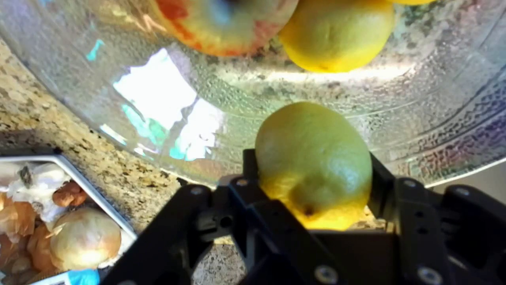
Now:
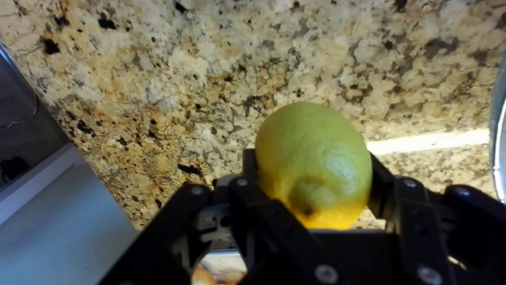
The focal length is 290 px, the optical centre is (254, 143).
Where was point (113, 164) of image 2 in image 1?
out of view
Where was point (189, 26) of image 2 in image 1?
out of view
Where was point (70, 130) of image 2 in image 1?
out of view
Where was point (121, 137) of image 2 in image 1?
out of view
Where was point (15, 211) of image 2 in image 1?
out of view
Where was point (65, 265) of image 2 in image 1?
out of view
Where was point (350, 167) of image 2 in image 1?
moved
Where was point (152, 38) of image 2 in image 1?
out of view
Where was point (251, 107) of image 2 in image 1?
out of view
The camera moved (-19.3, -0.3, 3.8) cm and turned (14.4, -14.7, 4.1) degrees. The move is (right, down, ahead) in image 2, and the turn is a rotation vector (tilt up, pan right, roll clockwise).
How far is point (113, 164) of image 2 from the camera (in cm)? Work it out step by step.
Match in image 1: out of view, so can't triangulate
Estimated depth ~ 37.5 cm
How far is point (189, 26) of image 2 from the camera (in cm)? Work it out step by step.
Match in image 1: out of view, so can't triangulate
Estimated depth ~ 24.9 cm
